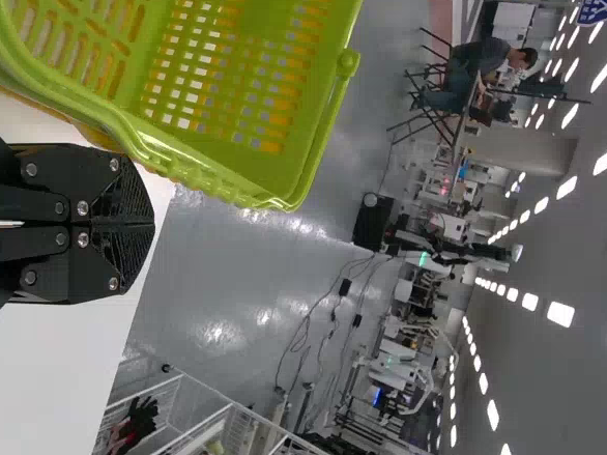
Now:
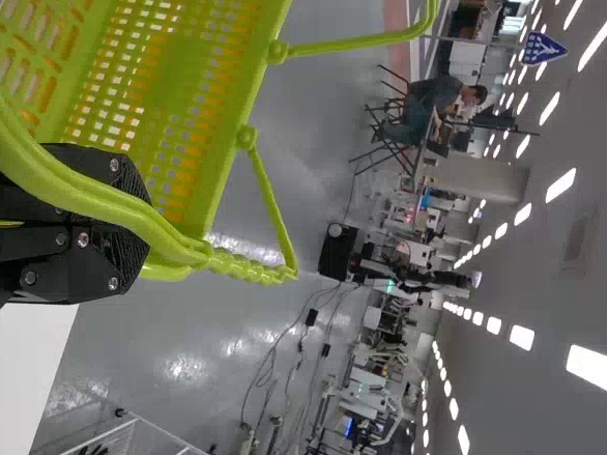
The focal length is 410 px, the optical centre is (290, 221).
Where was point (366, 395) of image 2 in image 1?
[396, 366]
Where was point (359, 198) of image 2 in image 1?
[396, 168]
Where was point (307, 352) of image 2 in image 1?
[339, 322]
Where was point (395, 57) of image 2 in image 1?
[437, 19]
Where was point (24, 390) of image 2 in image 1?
[109, 325]
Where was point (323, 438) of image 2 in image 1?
[352, 406]
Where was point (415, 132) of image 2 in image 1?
[458, 99]
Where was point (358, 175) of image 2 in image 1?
[396, 144]
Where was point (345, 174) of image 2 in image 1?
[382, 143]
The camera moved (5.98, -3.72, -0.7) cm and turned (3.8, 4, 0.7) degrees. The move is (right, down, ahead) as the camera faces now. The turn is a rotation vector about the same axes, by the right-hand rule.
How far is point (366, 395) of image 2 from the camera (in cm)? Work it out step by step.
Same point in image 1: (396, 366)
Lens distortion: small
Corrected for the turn = (396, 366) rotated by (-3.8, -4, -0.7) degrees = (370, 394)
Shift in x = 370 - 366 = 4 px, too small to triangulate
Estimated depth ≈ 711.6 cm
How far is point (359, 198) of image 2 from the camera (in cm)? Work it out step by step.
Same point in image 1: (396, 168)
Lens distortion: small
Corrected for the turn = (396, 168) rotated by (-3.8, -4, -0.7) degrees = (365, 195)
Shift in x = 365 - 359 = 6 px, too small to triangulate
Estimated depth ≈ 557.5 cm
